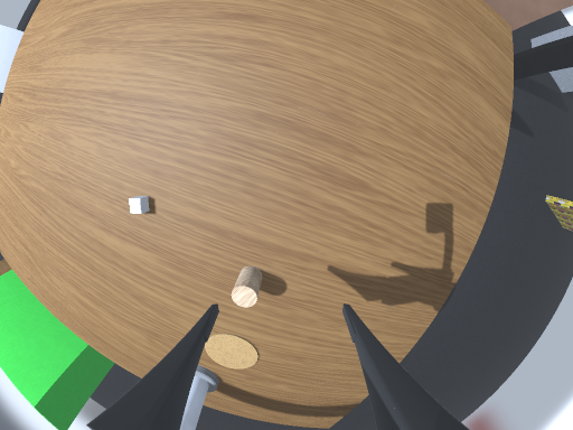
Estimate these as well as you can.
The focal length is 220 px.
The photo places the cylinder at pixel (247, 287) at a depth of 25.8 cm.
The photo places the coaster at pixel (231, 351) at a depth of 35.1 cm.
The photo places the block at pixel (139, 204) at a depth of 27.1 cm.
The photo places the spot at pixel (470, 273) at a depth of 111.2 cm.
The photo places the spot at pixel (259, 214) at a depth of 29.4 cm.
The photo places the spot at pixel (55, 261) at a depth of 33.2 cm.
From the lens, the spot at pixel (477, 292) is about 115.0 cm away.
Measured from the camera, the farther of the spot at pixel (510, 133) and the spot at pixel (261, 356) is the spot at pixel (510, 133).
